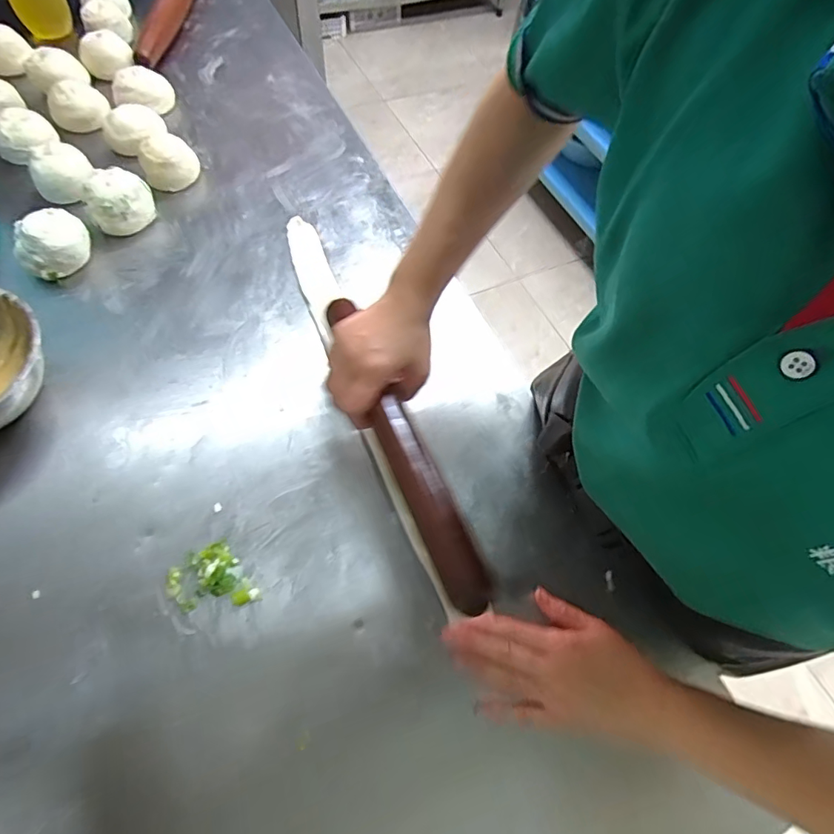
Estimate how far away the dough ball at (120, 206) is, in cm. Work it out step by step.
Endpoints: (83, 202), (155, 202)
Real span ≈ 9.1 cm
Apparent span = 155 - 83 = 72 px
Focal length ≈ 500 px
Depth = focal length × real span / apparent span = 500 × 9.1 / 72 = 63.2 cm
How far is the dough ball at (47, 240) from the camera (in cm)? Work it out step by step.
Endpoints: (13, 244), (91, 244)
Real span ≈ 9.1 cm
Apparent span = 91 - 13 = 78 px
Depth = focal length × real span / apparent span = 500 × 9.1 / 78 = 58.3 cm
